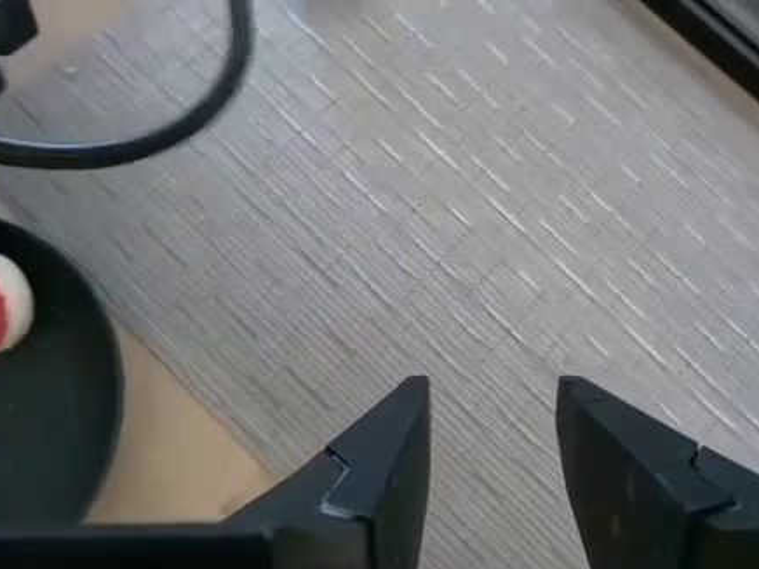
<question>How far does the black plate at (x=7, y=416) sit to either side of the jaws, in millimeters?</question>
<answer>Left by 223 mm</answer>
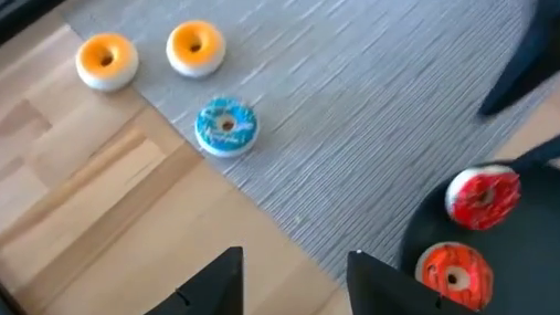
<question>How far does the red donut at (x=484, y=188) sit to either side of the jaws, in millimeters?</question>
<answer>Right by 141 mm</answer>
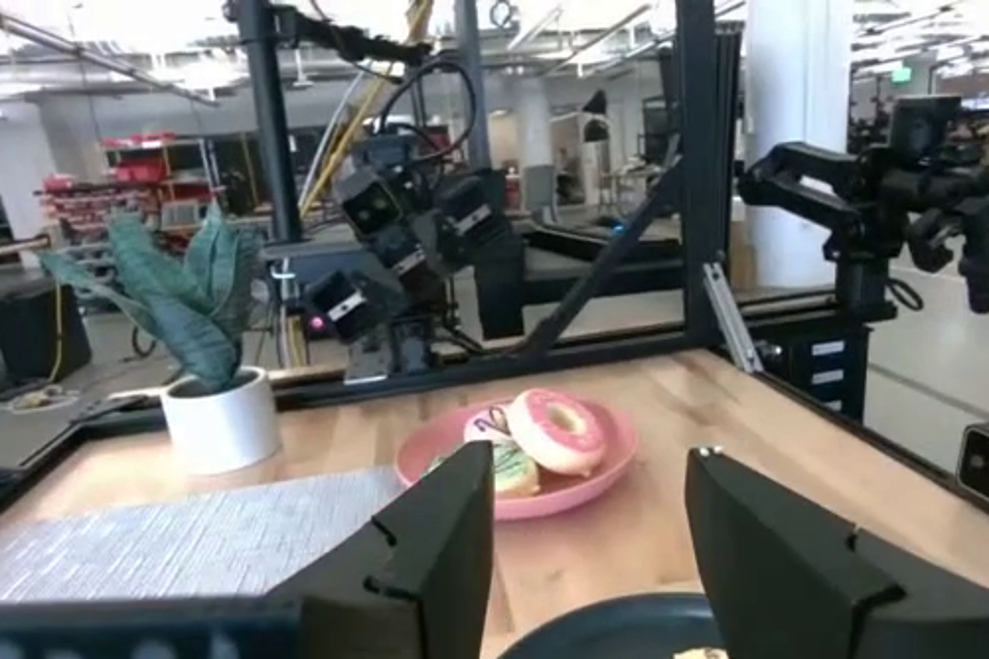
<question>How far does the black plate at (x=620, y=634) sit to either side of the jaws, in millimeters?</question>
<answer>Right by 31 mm</answer>
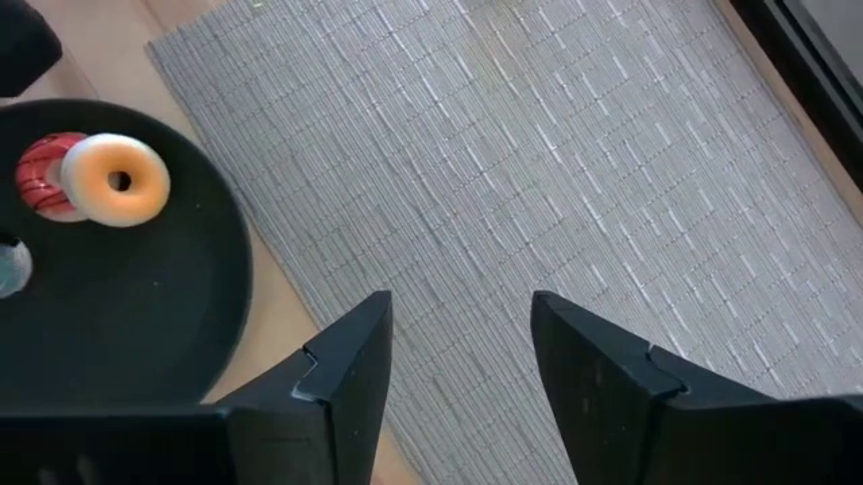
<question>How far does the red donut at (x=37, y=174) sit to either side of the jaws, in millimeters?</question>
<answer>Left by 225 mm</answer>
